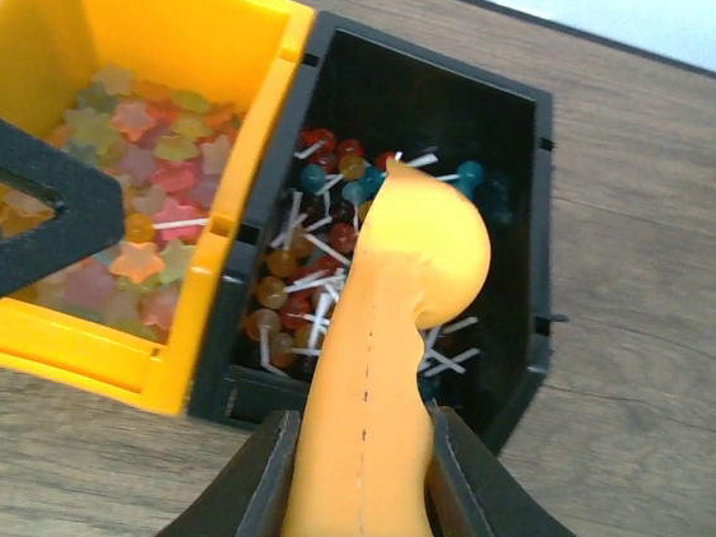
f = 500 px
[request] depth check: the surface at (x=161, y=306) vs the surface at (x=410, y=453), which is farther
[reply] The surface at (x=161, y=306).
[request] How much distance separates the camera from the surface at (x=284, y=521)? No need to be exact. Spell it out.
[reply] Eight centimetres.
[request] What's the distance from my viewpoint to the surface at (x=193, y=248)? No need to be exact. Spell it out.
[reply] Twenty-three centimetres.
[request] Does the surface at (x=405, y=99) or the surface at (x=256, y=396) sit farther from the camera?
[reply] The surface at (x=405, y=99).
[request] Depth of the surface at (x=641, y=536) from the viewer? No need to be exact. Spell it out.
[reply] Twenty-four centimetres.
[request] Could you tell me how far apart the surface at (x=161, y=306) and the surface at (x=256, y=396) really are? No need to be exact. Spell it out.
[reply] Seven centimetres.
